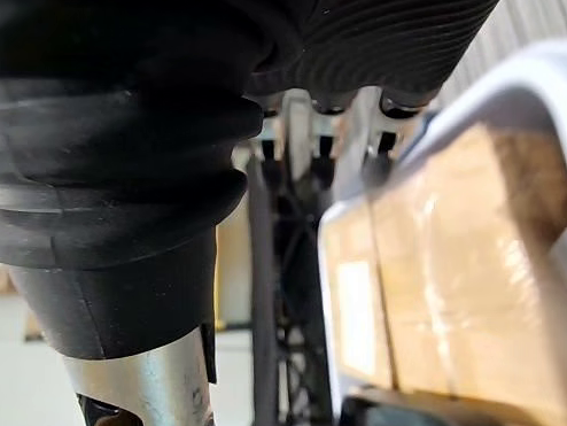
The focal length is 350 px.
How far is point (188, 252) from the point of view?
73mm

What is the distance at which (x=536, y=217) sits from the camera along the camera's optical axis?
172mm

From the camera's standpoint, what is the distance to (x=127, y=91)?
0.169 feet

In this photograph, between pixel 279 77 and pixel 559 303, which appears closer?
pixel 279 77

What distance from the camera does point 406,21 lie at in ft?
0.25

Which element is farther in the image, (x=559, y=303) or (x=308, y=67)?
(x=559, y=303)

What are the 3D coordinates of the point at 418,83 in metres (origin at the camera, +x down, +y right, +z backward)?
(-0.037, 0.038, -0.102)

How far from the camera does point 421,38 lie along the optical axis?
0.08m

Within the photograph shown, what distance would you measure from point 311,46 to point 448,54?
0.04m

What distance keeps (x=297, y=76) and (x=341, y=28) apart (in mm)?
21

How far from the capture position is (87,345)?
7.0cm

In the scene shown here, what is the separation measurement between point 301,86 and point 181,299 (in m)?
0.07

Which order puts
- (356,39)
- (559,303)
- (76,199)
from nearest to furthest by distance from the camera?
(76,199) < (356,39) < (559,303)

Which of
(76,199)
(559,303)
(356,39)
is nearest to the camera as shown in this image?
(76,199)

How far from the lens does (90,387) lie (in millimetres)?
75

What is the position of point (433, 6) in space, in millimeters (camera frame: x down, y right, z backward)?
(-41, 30, -73)

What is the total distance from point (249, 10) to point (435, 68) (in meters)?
0.06

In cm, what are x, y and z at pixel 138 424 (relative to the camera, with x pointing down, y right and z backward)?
(5.1, -3.5, -7.9)

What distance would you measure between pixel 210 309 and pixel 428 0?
0.08 m

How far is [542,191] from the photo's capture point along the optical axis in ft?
0.61

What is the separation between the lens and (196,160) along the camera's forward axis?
6.3cm

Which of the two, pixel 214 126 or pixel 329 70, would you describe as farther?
pixel 329 70
